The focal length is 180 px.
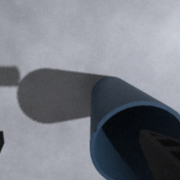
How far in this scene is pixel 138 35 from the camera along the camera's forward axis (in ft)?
0.694

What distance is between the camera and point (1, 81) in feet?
0.702

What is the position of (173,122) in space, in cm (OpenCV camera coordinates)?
(6.1, 2.4, 14.2)

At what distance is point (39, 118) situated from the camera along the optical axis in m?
0.234

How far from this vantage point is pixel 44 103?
22.8 centimetres

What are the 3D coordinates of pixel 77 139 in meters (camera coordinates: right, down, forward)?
(-0.018, 0.066, 0.248)

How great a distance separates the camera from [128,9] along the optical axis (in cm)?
20.1

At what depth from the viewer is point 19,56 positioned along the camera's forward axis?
0.678 ft

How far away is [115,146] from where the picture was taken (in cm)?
17.7

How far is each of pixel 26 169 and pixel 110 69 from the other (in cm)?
18.2

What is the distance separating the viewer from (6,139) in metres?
0.240

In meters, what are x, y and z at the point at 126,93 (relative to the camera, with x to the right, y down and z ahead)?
(0.028, 0.002, 0.142)

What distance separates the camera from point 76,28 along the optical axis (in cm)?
20.3
